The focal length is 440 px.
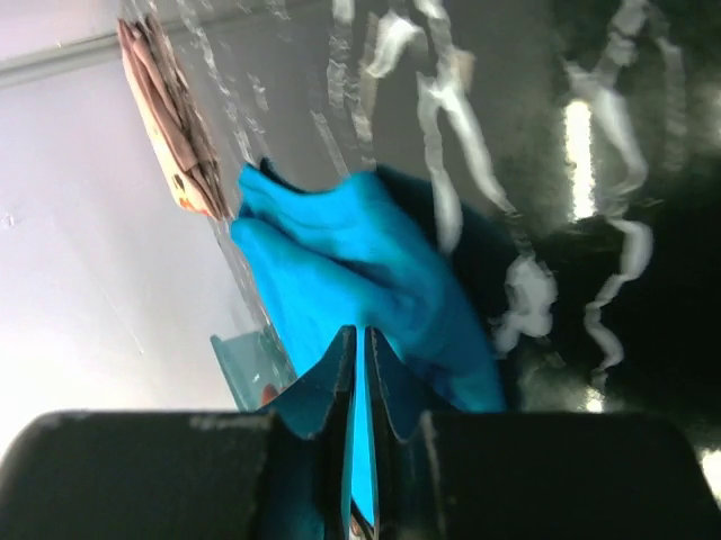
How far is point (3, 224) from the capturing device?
0.680m

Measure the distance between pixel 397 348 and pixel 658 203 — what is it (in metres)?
0.081

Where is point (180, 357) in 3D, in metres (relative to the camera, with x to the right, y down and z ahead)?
(-0.368, 0.165, 0.878)

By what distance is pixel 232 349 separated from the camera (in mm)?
785

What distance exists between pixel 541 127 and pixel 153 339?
2.929 ft

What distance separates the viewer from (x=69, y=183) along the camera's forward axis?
2.317 feet

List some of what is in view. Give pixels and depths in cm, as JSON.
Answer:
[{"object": "teal cloth", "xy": [361, 259], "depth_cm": 15.3}]

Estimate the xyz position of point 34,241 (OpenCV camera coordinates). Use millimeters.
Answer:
(-535, -54, 706)

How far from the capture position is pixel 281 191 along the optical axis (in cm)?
22.0

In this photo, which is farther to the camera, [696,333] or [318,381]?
[318,381]

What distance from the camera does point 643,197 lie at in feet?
0.218

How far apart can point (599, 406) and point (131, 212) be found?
818mm

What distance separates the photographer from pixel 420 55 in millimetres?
97

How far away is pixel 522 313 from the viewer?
0.346 feet

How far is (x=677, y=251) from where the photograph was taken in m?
0.066

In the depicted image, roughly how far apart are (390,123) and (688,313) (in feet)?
0.271

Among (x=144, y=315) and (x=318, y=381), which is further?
(x=144, y=315)

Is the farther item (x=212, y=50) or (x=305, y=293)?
(x=212, y=50)
